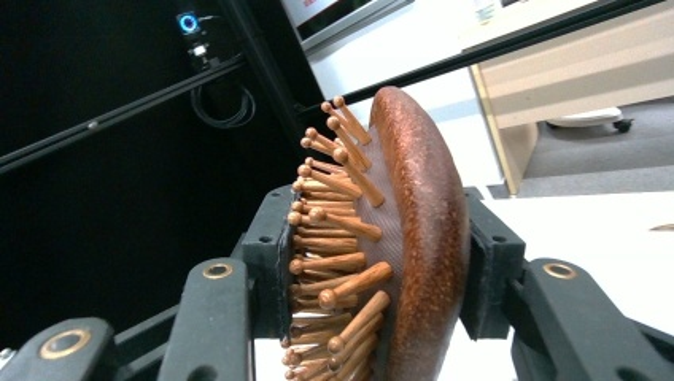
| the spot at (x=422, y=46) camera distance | 4.4 feet |
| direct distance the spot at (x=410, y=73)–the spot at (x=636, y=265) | 3.1 feet |
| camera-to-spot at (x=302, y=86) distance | 5.0 feet |
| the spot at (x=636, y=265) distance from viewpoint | 1.0 feet |
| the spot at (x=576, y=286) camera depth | 0.2 feet |
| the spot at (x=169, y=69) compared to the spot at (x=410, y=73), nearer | the spot at (x=410, y=73) |
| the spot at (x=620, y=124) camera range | 5.1 feet |
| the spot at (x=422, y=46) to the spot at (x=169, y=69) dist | 3.2 feet |
